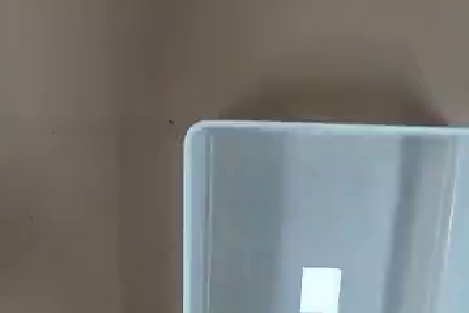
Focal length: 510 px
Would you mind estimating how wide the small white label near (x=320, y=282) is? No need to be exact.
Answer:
4 centimeters
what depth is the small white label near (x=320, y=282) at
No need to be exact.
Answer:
47 centimeters
